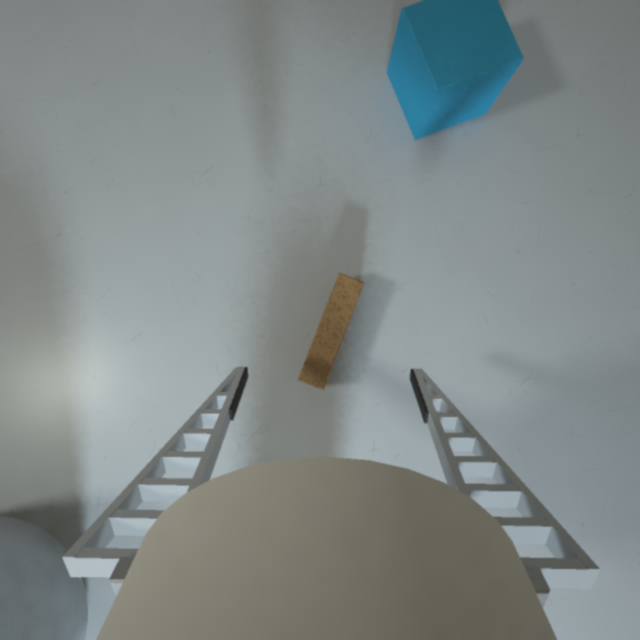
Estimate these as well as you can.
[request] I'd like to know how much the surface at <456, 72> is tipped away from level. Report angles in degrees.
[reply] Approximately 0 degrees
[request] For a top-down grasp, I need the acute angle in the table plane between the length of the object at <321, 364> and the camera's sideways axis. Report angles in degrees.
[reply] Approximately 69 degrees
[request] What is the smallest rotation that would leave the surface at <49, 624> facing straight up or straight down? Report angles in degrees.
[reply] Approximately 81 degrees
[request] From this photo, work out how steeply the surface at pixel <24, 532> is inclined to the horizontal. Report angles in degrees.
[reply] Approximately 80 degrees
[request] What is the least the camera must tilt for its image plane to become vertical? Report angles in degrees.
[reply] Approximately 86 degrees
